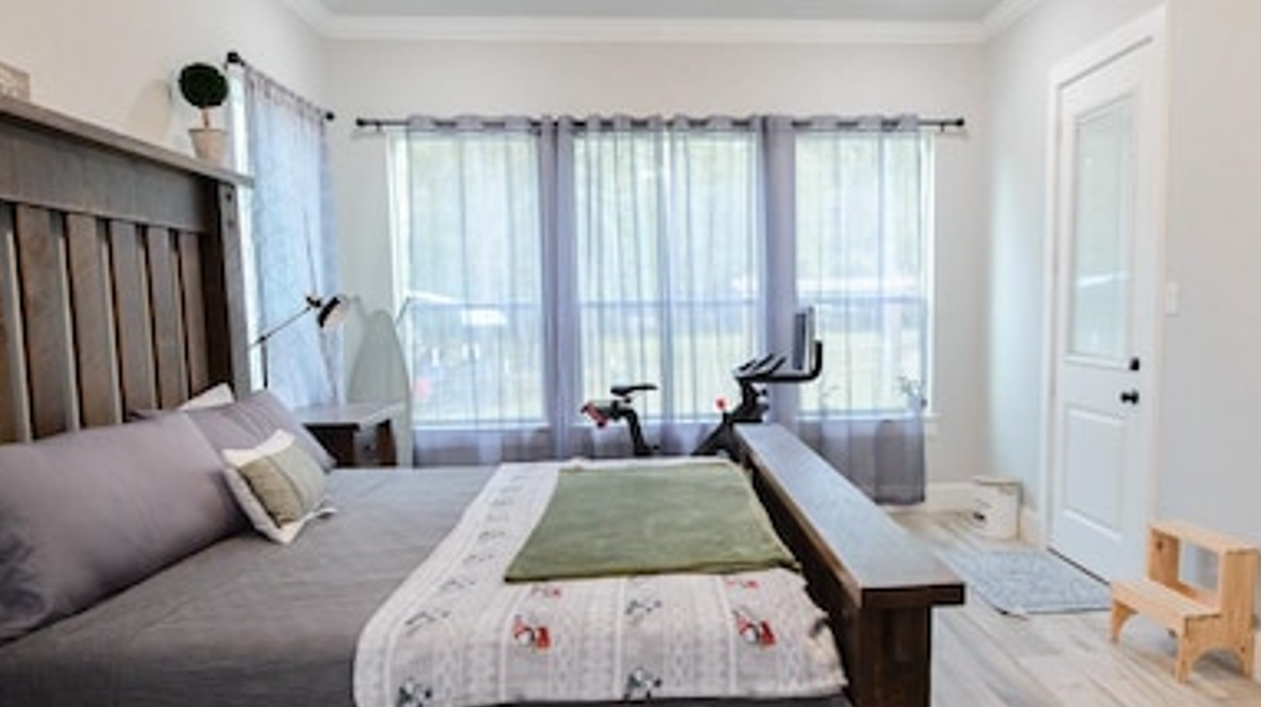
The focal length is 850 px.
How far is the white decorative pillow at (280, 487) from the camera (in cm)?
220.5
